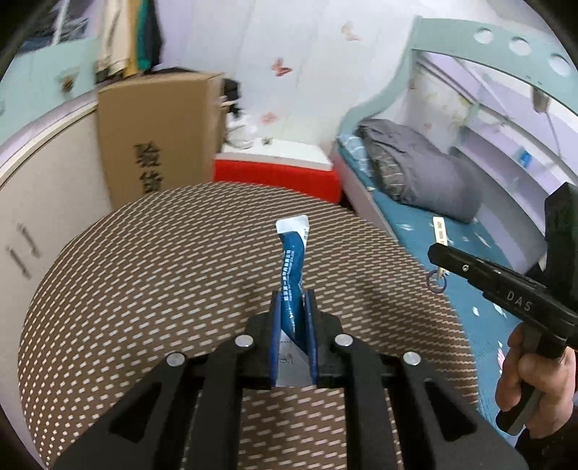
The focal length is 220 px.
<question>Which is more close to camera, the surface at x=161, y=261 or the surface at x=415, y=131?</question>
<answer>The surface at x=161, y=261.</answer>
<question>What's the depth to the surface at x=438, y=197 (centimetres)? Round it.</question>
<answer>101 cm.</answer>
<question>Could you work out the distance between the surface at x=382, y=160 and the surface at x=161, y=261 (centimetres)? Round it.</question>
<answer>113 cm.</answer>
